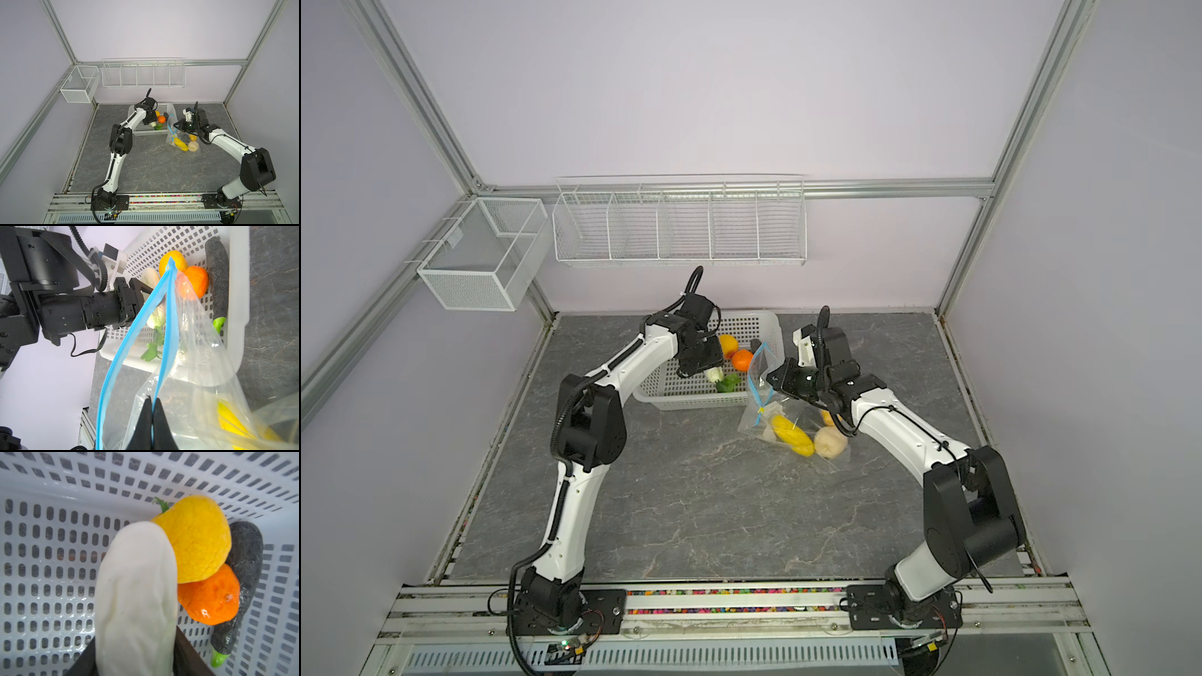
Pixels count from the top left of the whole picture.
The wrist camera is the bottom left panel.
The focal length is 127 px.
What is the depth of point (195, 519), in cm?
7.7
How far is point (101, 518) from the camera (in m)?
0.116
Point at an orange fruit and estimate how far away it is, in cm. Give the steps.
Position in the image: (209, 597)
Edge pixels: (185, 610), (239, 586)
Apparent size = √((239 - 185)² + (610 - 586)²) = 59 px
Actual size ≈ 5.1 cm
Distance = focal length · actual size / apparent size = 127 · 5.1 / 59 = 11.0 cm
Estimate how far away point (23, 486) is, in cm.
9.8
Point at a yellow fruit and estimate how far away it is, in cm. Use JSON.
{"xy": [194, 539], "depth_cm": 7.8}
